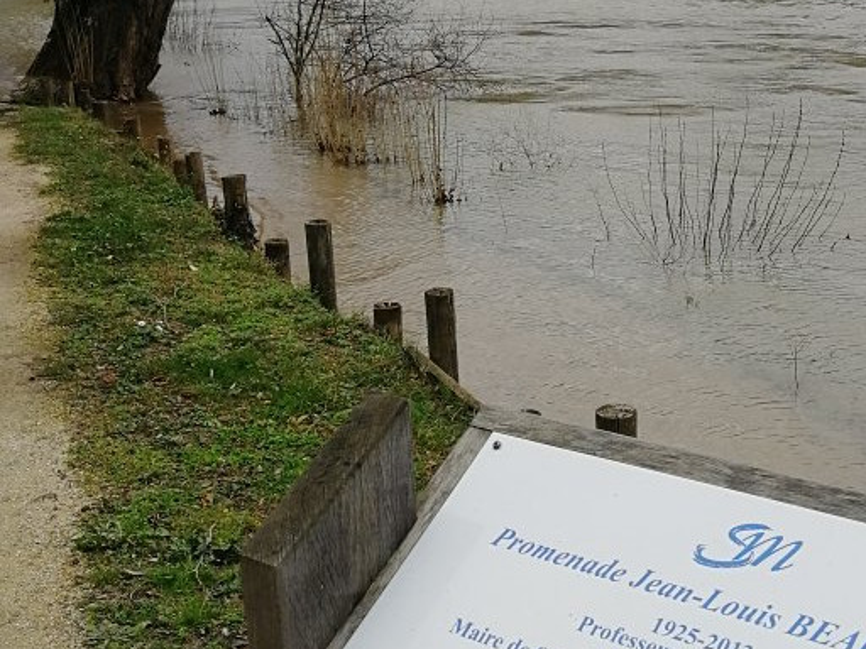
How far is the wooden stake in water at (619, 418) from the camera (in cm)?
387.1
